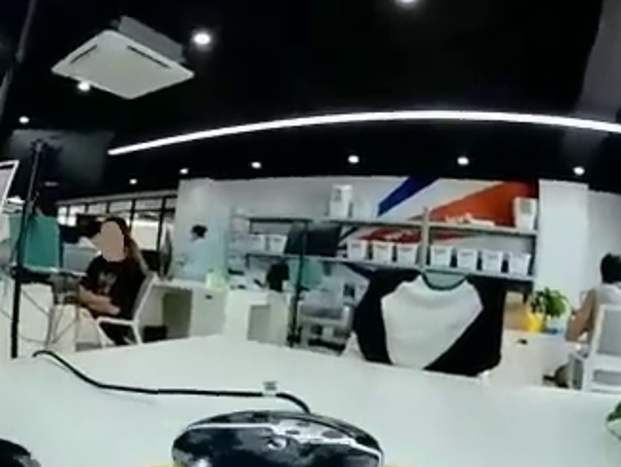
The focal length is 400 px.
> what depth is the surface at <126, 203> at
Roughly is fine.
Somewhere near 5.3 metres.
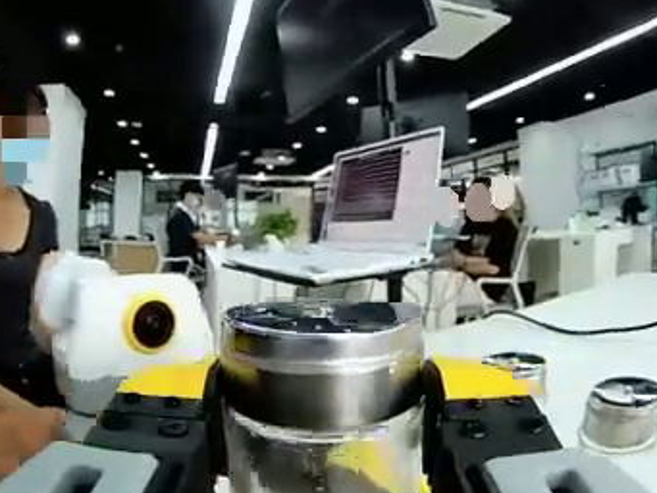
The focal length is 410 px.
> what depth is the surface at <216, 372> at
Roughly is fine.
Somewhere near 0.1 metres.
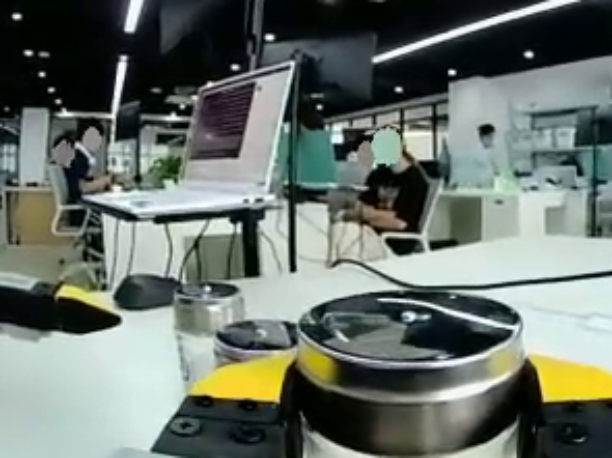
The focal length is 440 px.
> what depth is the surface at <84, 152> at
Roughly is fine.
Somewhere near 3.4 metres.
